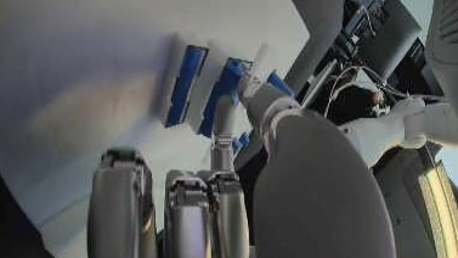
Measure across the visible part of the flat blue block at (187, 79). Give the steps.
True size ≈ 5.2 cm
Edges: (173, 124), (198, 46)
Size in the image = √((198 − 173)² + (124 − 46)²) = 82 px
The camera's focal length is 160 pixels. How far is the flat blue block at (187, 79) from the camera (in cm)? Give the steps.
Distance = focal length × true size ÷ size in the image = 160 × 5.2 ÷ 82 = 10.1 cm
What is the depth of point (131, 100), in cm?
8.7
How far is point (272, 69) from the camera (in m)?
0.23
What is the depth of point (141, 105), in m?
0.10
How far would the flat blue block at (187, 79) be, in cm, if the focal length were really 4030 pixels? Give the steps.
Distance = focal length × true size ÷ size in the image = 4030 × 5.2 ÷ 82 = 255.6 cm
